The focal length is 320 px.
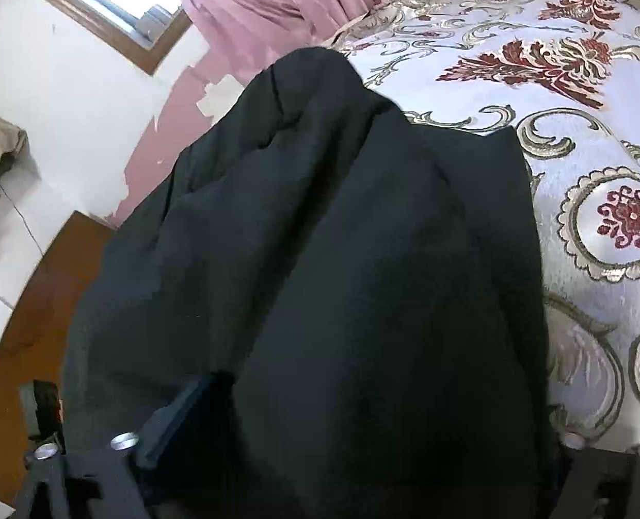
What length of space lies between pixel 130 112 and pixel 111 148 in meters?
0.22

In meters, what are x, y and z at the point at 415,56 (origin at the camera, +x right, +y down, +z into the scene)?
(0.098, -0.226, 0.287)

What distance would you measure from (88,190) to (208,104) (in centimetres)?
86.7

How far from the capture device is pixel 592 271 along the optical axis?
0.292 ft

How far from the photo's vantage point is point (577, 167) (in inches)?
4.44

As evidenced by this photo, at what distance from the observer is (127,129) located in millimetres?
1166

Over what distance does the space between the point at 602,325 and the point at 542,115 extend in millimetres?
133

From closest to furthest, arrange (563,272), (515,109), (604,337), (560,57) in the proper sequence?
(604,337)
(563,272)
(515,109)
(560,57)

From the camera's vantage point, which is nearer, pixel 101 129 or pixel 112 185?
pixel 101 129

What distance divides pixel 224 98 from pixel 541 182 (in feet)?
4.11

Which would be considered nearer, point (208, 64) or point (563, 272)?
point (563, 272)

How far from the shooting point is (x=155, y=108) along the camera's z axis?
43.90 inches

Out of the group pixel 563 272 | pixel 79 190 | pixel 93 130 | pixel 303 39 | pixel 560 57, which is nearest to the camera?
pixel 563 272

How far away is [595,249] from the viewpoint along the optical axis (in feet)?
0.30

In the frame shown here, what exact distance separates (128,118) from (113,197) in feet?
1.56

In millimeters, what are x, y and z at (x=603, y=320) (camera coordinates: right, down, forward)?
(100, 19, 78)

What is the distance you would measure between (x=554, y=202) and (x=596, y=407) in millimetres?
90

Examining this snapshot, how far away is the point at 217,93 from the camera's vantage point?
1090mm

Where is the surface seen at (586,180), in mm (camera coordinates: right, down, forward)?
(122, -41, 107)

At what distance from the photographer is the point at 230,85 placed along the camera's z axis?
1.07m

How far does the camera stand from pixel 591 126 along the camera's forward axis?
0.394 ft

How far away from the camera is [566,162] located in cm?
11.8

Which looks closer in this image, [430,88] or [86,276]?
[430,88]
